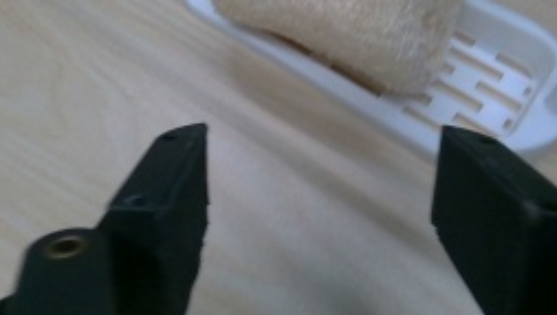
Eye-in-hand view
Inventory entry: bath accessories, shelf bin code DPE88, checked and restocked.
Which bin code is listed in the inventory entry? DPE88
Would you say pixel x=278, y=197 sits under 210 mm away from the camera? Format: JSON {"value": true}
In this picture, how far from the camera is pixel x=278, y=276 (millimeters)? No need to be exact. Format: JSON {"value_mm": 146}
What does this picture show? It shows a robot gripper's dark fingers over a pale wood-look surface, with a beige, sponge-like object on a white slotted tray beyond them.
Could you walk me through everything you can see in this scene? A rough-textured, beige, sponge-like object rests on a white tray with slots, near the top of the view. The tray sits on a pale surface with a wood-like grain. Two dark gripper fingers reach in from the lower left and right, and the picture is somewhat blurry.
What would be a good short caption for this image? Gripper near a beige sponge-like object on a tray
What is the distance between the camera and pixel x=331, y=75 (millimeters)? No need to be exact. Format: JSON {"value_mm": 174}
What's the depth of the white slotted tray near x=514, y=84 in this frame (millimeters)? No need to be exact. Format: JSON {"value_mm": 176}
